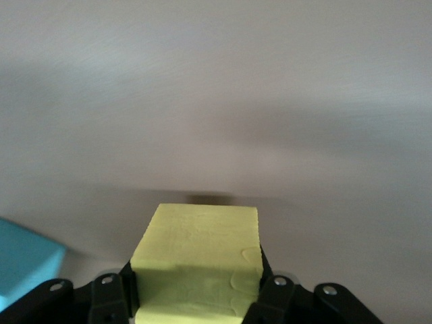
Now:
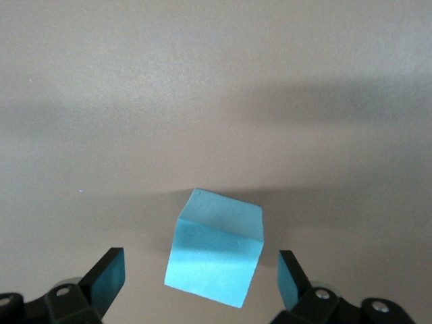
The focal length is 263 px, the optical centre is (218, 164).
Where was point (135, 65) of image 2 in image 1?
out of view
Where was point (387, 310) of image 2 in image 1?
on the gripper
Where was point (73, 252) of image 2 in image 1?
out of view
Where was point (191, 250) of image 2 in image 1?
out of view
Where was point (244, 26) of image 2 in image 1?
[44, 55]
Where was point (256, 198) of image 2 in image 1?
[59, 233]
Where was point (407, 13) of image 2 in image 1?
[206, 78]
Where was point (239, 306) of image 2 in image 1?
out of view
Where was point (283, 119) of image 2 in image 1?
[85, 159]
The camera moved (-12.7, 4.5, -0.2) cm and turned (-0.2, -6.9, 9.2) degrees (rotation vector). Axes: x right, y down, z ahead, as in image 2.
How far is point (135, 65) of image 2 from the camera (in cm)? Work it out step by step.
Same point in image 1: out of view, so can't triangulate
Depth: about 21.0 cm
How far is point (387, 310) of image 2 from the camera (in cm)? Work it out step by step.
Same point in image 1: it moves with the camera, so can't triangulate
Depth: about 9.3 cm
